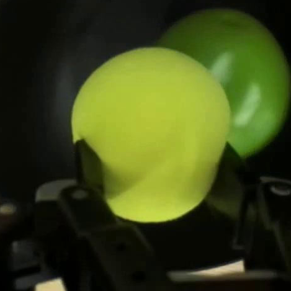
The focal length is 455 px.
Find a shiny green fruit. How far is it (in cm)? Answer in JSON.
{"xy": [257, 77], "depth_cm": 18.1}
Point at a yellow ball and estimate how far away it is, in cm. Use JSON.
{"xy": [151, 113], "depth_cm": 14.9}
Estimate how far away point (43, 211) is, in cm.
12.6
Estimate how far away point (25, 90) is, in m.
0.219
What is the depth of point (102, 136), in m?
0.155
